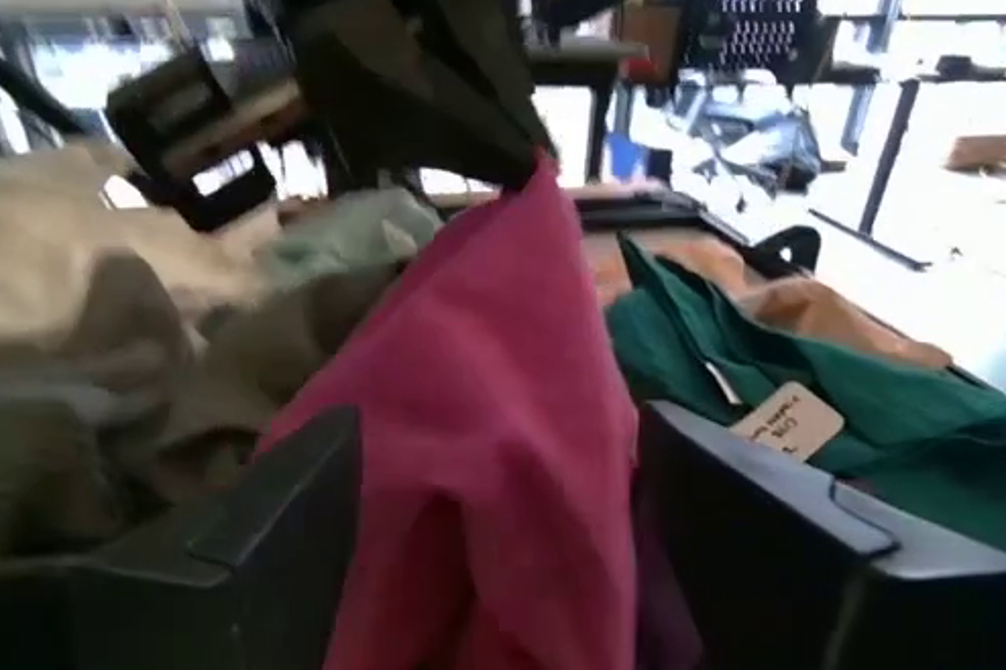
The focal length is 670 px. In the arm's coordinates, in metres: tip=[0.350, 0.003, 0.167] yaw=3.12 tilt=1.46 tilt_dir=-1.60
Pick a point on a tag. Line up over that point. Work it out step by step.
Tag: pixel (785, 426)
Where the gripper would land: (500, 506)
Gap right in the picture ≈ 0.150 m
Gap up in the picture ≈ 0.160 m
Picture right, in the arm's axes = (cos(yaw), sin(yaw)) = (cos(3.12), sin(3.12)) = (-1.000, 0.022)
Picture up, in the arm's axes = (-sin(yaw), cos(yaw)) = (-0.022, -1.000)
Move = gap right · picture right + gap up · picture up = 0.150 · (-1.000, 0.022) + 0.160 · (-0.022, -1.000) = (-0.154, -0.157) m
New position = tip + move = (0.350, 0.003) + (-0.154, -0.157) = (0.196, -0.154) m
Length of the move = √((-0.154)² + (-0.157)²) = 0.220 m
Lined up before moving (within 0.02 m)? 0.220 ≥ 0.02, so no
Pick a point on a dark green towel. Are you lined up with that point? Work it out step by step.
Dark green towel: pixel (860, 426)
Where the gripper would land: (500, 506)
Gap right in the picture ≈ 0.187 m
Gap up in the picture ≈ 0.162 m
Picture right, in the arm's axes = (cos(yaw), sin(yaw)) = (cos(3.12), sin(3.12)) = (-1.000, 0.022)
Picture up, in the arm's axes = (-sin(yaw), cos(yaw)) = (-0.022, -1.000)
Move = gap right · picture right + gap up · picture up = 0.187 · (-1.000, 0.022) + 0.162 · (-0.022, -1.000) = (-0.191, -0.158) m
New position = tip + move = (0.350, 0.003) + (-0.191, -0.158) = (0.159, -0.155) m
Length of the move = √((-0.191)² + (-0.158)²) = 0.248 m
Lined up (within 0.02 m)? 0.248 ≥ 0.02, so no
